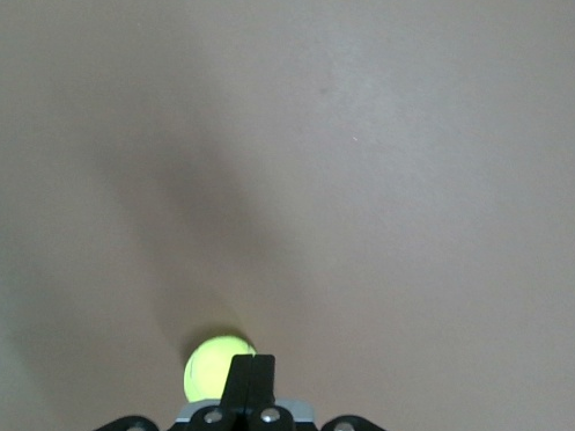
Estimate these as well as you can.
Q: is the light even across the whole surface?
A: no, there are soft shadows on the left
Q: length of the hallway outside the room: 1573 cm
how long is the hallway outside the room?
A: the hallway outside the room is 1573 cm long.
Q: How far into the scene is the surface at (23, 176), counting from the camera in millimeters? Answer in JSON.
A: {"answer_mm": 374}
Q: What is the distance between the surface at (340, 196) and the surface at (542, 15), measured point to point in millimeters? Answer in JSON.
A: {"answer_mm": 205}
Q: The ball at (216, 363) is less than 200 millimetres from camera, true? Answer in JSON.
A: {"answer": false}
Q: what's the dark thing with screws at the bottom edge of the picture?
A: part of the gripper
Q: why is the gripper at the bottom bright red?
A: it isn't red, it's mostly black
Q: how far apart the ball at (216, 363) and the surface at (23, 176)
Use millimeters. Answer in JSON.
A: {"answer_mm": 226}
